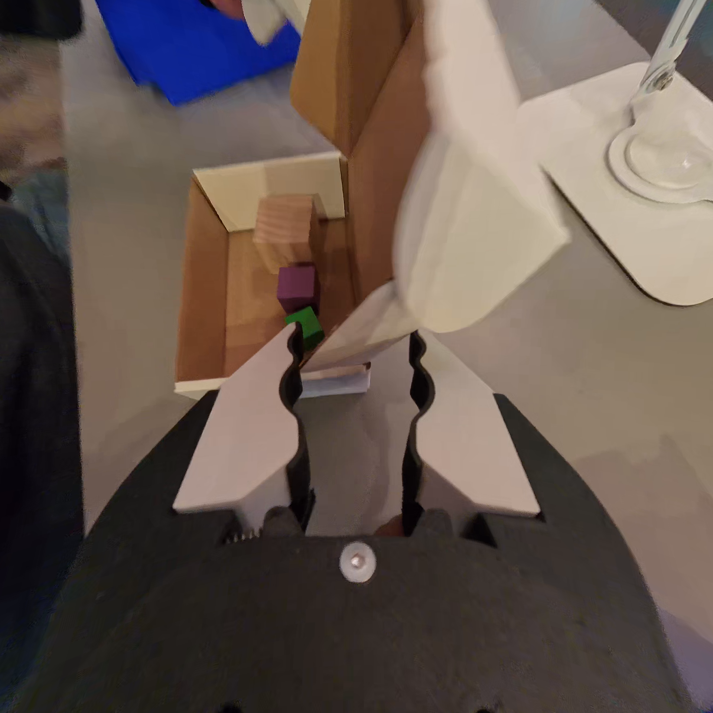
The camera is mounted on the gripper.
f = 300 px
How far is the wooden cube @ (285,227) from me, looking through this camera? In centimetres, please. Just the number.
20.4

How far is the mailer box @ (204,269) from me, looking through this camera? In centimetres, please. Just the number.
21.0

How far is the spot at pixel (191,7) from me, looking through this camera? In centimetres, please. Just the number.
24.9

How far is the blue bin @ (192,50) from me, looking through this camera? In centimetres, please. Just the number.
27.4

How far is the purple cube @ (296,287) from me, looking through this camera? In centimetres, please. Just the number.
20.5

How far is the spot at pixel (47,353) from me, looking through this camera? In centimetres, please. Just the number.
22.9

